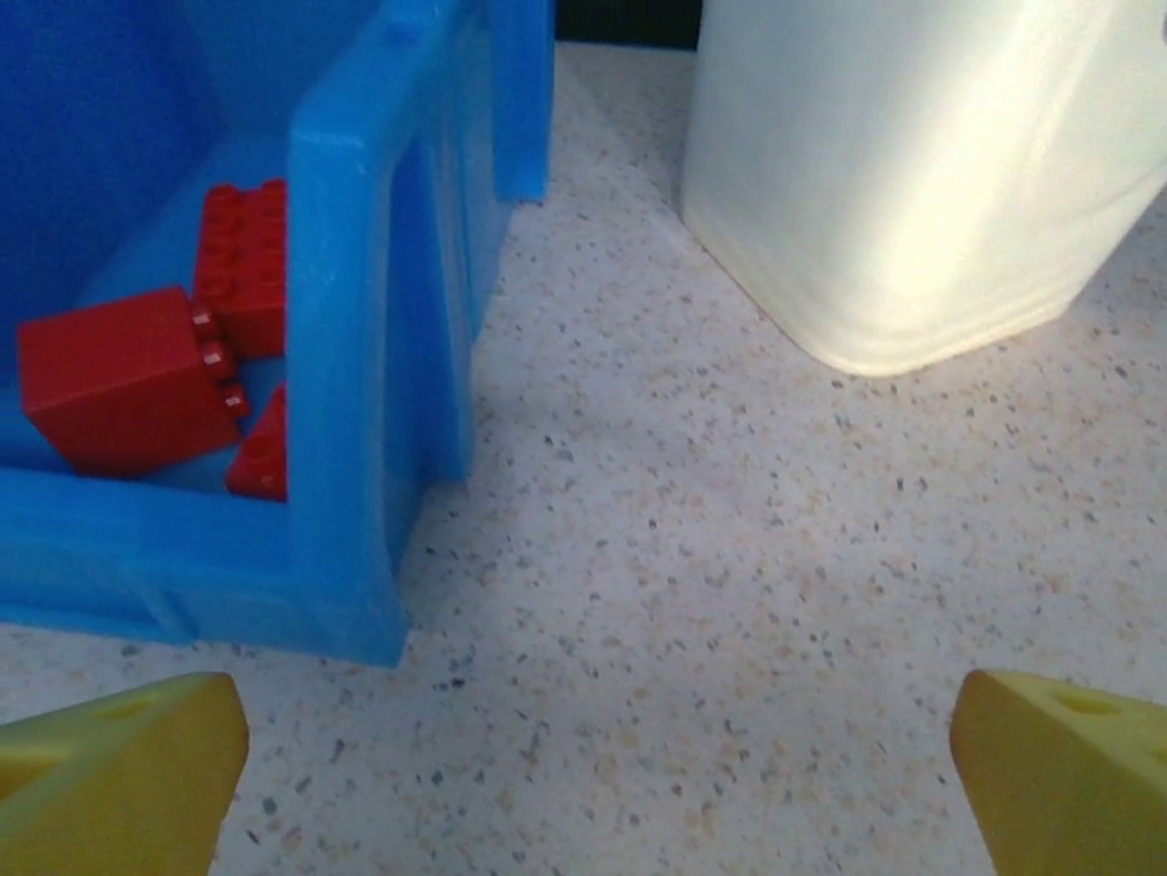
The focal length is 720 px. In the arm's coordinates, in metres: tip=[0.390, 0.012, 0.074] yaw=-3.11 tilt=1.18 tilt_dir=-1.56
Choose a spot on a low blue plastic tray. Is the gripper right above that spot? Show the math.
Low blue plastic tray: at (398, 114)
Spot straight below the gripper: (575, 831)
Error right in the picture ≈ -0.031 m
Error up in the picture ≈ 0.067 m
Picture right, in the arm's axes = (cos(yaw), sin(yaw)) = (cos(-3.11), sin(-3.11)) = (-1.000, -0.032)
Picture up, in the arm's axes = (-sin(yaw), cos(yaw)) = (0.032, -1.000)
Move = error right * picture right + error up * picture up = -0.031 * (-1.000, -0.032) + 0.067 * (0.032, -1.000) = (0.033, -0.066) m
New position = tip + move = (0.390, 0.012) + (0.033, -0.066) = (0.423, -0.054) m
Length of the move = sqrt(0.033^2 + (-0.066)^2) = 0.074 m
Lined up (within 0.02 m)? 0.074 >= 0.02, so no
